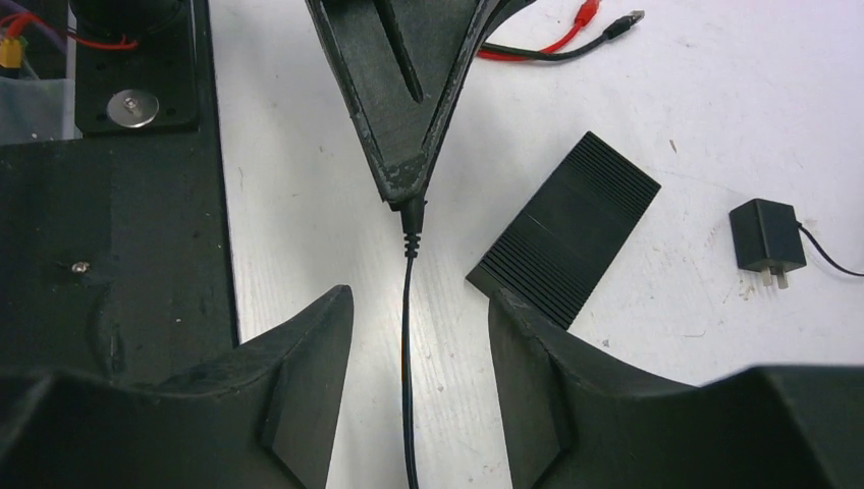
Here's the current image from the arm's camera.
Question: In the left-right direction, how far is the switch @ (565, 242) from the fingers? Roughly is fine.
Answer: 9 cm right

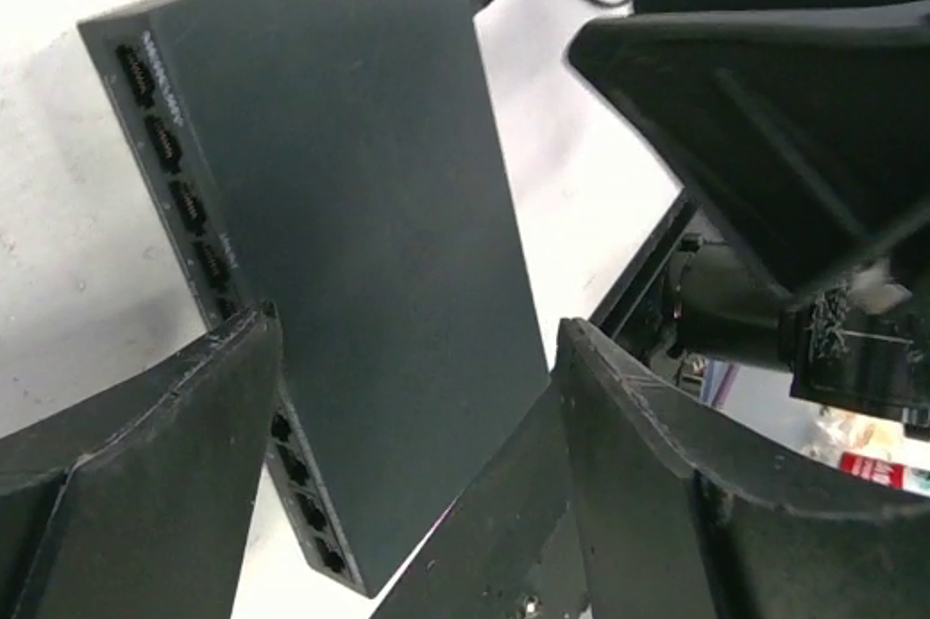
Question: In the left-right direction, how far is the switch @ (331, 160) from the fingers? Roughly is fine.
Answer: 2 cm left

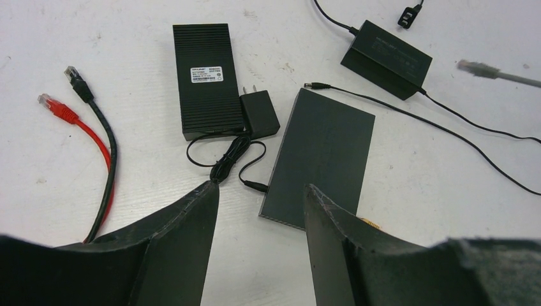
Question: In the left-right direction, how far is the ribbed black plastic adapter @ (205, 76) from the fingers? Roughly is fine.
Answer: 7 cm left

